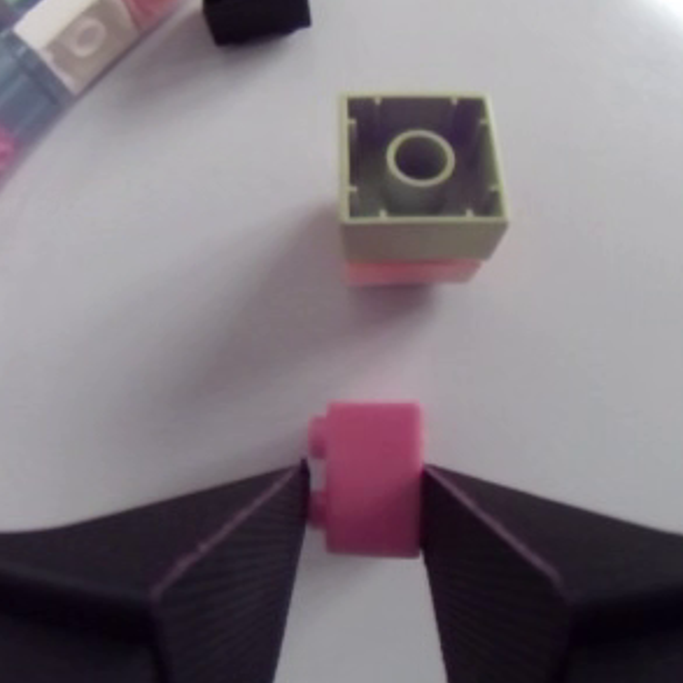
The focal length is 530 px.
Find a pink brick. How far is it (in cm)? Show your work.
Location: (364, 469)
Edge pixels: (365, 404), (365, 555)
Apparent size = 555 - 404 = 151 px
Actual size: about 3.1 cm
Distance from the camera = focal length * actual size / apparent size = 530 * 3.1 / 151 = 10.9 cm
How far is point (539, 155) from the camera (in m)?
0.145
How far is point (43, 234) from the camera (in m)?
0.144
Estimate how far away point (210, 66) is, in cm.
15.1
